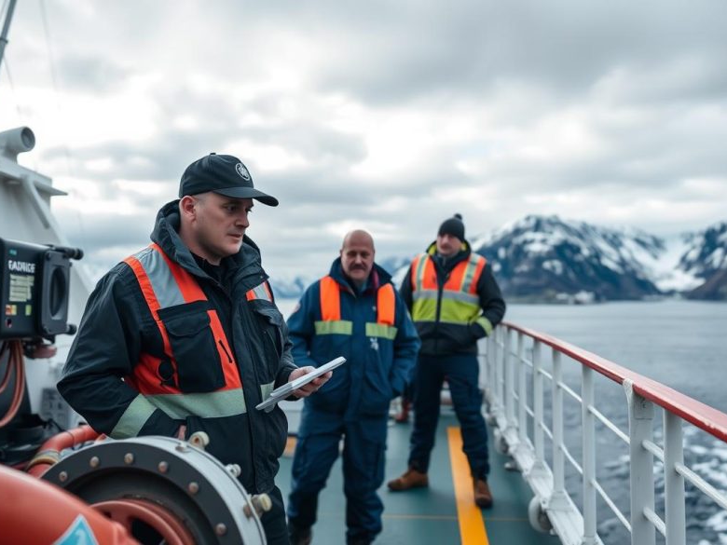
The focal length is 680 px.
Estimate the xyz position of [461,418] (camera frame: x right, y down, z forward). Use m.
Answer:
(0.59, 0.88, 4.11)

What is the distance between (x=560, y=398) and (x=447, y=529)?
92 cm

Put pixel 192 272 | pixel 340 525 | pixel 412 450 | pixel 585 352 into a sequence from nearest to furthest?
pixel 192 272 < pixel 585 352 < pixel 340 525 < pixel 412 450

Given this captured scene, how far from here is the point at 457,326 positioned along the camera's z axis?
4183 mm

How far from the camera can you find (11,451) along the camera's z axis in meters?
2.78

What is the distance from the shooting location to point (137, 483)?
53.5 inches

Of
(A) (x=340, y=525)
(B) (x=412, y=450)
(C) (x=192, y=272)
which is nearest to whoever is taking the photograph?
(C) (x=192, y=272)

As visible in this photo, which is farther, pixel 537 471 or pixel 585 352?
pixel 537 471

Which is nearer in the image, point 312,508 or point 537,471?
point 312,508

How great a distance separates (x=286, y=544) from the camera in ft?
6.46

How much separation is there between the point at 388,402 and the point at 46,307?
5.15 ft

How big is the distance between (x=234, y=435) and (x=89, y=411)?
0.35 m

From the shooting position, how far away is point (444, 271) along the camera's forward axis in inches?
171

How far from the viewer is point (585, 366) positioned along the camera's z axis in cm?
278

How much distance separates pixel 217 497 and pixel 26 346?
2.08 metres

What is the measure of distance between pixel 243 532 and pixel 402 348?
2179 millimetres

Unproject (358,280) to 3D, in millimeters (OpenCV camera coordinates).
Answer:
(-25, 41, 3274)

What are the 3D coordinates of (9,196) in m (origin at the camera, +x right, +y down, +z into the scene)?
(-2.15, -0.46, 4.09)

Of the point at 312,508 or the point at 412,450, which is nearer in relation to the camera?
the point at 312,508

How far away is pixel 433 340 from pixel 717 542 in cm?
391

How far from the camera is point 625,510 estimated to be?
24.1ft

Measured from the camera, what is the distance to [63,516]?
3.50 ft

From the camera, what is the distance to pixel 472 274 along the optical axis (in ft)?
14.1
